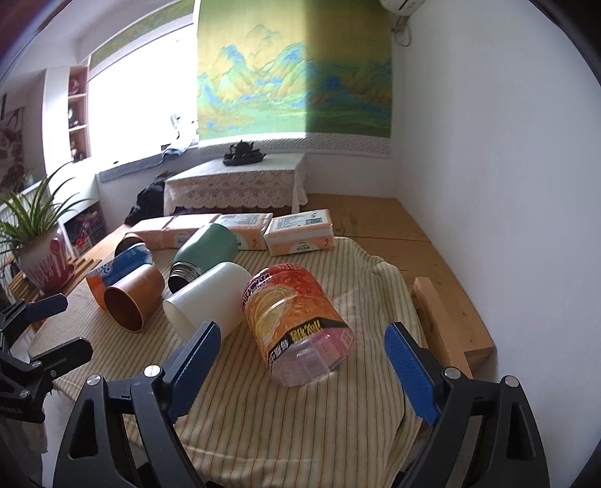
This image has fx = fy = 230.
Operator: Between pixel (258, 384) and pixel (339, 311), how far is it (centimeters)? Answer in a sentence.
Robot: The segment joining pixel (339, 311) and pixel (258, 384) has a length of 13.5 cm.
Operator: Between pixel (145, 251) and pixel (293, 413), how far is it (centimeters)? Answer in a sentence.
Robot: The segment joining pixel (293, 413) and pixel (145, 251) has a length of 32.2 cm.
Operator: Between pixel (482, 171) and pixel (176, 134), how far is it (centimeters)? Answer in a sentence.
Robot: The segment joining pixel (176, 134) and pixel (482, 171) has a length of 282.6 cm.
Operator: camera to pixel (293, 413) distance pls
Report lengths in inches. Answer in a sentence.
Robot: In this image, the depth of pixel (293, 413) is roughly 6.9 in.
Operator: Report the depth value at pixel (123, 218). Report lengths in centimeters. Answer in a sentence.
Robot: Looking through the camera, pixel (123, 218) is about 197.4 cm away.
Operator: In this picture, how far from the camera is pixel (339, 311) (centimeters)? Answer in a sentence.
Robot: Along the camera's viewing axis, pixel (339, 311) is 28.4 cm out.
